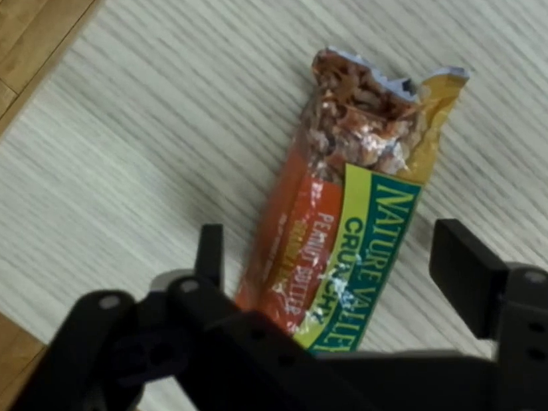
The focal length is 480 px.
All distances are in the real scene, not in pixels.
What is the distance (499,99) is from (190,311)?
0.124 metres

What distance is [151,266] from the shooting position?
177 millimetres

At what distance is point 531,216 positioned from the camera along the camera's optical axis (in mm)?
178

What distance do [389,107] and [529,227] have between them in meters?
0.076

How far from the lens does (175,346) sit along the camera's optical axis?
0.355 feet

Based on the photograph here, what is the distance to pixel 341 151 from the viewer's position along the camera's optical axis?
0.141 metres

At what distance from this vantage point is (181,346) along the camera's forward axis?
0.108 metres

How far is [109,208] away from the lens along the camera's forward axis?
17.0 centimetres

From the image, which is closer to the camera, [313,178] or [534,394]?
[534,394]

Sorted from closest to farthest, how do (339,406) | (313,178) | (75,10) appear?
1. (339,406)
2. (313,178)
3. (75,10)

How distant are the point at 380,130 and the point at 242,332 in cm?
7.7

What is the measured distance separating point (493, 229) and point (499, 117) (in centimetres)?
4.0

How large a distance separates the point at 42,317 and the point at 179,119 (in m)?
0.094

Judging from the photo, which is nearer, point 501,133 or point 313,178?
point 313,178

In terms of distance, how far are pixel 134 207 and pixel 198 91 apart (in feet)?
0.154

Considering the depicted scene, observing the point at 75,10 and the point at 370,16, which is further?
the point at 75,10

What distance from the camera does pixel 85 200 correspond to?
6.62 inches

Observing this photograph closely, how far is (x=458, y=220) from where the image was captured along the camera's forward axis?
0.580ft

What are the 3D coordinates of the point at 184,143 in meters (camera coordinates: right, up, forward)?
(-0.031, 0.021, 0.164)

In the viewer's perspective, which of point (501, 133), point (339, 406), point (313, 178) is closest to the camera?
point (339, 406)

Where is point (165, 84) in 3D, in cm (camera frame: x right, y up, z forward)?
(-3.6, 4.0, 15.8)

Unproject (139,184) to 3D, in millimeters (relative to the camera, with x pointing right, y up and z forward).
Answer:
(-47, 7, 168)

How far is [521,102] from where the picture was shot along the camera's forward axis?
16.6 centimetres
